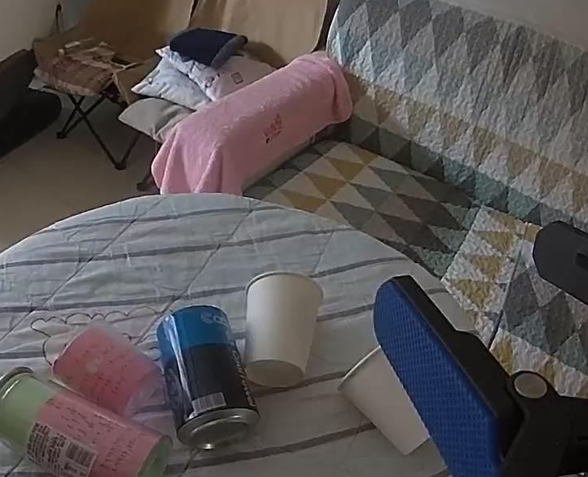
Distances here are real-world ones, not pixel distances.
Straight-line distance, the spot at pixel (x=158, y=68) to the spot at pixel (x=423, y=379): 164 cm.
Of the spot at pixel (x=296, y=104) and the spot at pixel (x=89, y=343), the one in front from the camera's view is the spot at pixel (x=89, y=343).
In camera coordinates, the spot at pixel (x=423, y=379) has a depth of 10 cm.
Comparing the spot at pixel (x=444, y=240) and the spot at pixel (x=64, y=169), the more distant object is the spot at pixel (x=64, y=169).
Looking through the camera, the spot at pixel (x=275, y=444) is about 39 cm away.
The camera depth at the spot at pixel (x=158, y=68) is 155 cm.
